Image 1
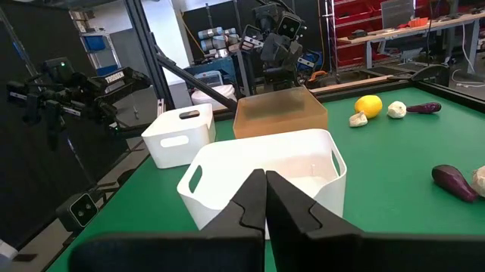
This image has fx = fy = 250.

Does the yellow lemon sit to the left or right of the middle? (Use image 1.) right
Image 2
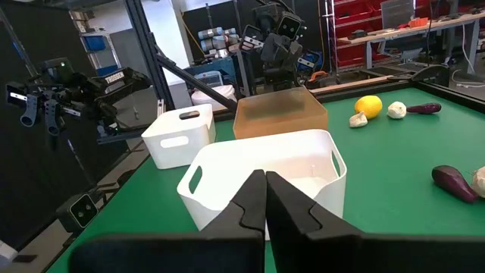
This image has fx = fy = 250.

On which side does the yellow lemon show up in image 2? right
